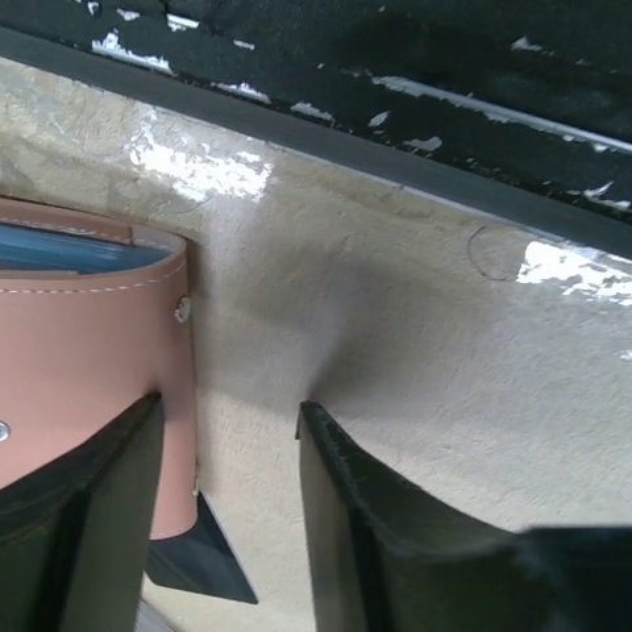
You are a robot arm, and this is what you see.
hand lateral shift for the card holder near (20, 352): 49mm left.
